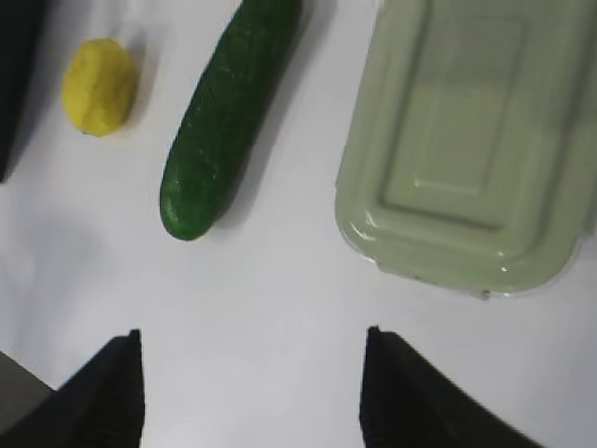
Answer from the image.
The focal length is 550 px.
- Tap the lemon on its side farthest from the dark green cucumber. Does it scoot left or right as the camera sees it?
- right
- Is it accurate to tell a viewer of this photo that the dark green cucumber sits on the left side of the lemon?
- no
